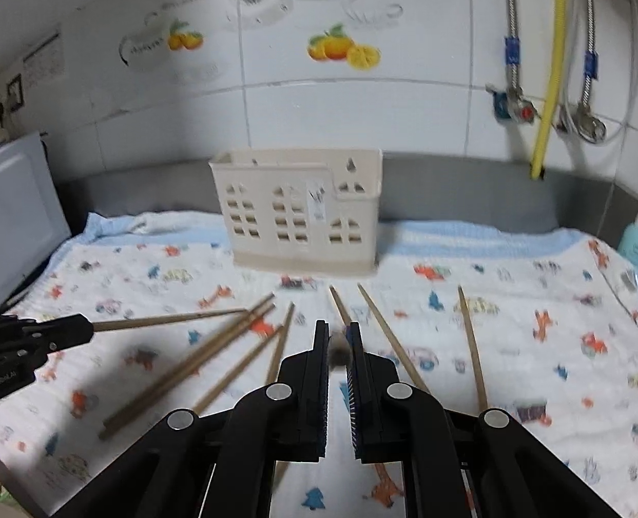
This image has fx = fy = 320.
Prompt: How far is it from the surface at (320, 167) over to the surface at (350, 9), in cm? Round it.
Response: Approximately 25 centimetres.

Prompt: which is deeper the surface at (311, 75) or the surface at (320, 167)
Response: The surface at (311, 75).

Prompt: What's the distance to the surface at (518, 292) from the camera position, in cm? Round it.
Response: Approximately 33 centimetres.

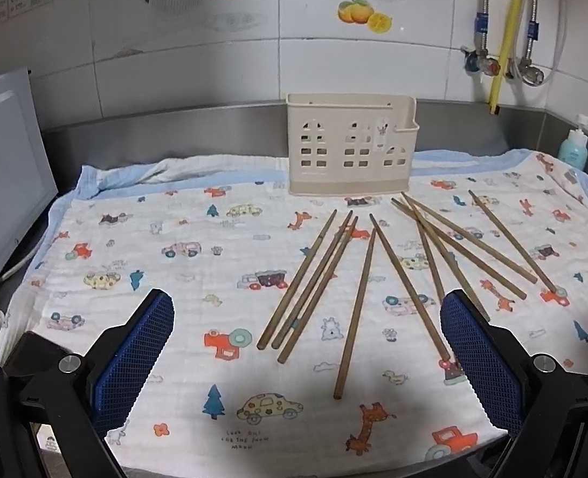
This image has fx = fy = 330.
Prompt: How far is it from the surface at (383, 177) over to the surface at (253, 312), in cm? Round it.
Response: Approximately 29 centimetres.

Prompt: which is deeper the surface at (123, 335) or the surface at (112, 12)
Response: The surface at (112, 12).

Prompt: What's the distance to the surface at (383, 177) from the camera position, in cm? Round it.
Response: Approximately 49 centimetres.

